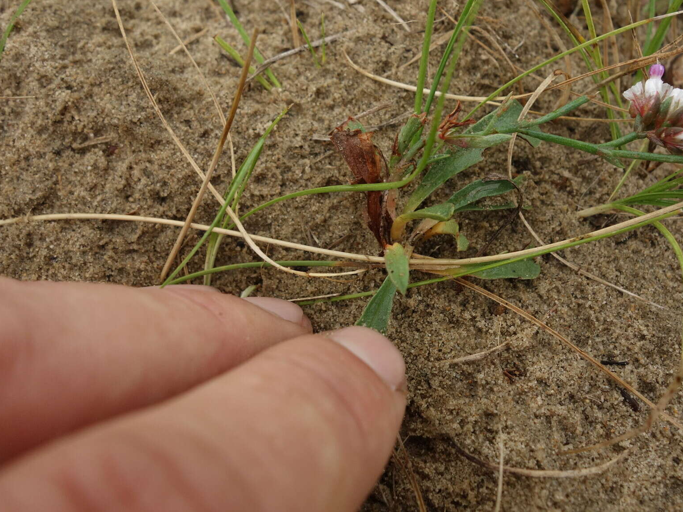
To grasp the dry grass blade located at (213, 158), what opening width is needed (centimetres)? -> 0.1cm
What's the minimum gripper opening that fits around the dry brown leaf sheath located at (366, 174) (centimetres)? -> 0.7cm
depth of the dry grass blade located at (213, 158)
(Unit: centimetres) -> 10.6cm
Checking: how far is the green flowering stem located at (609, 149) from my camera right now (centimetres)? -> 10.6cm
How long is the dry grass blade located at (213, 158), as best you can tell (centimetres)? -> 4.4cm
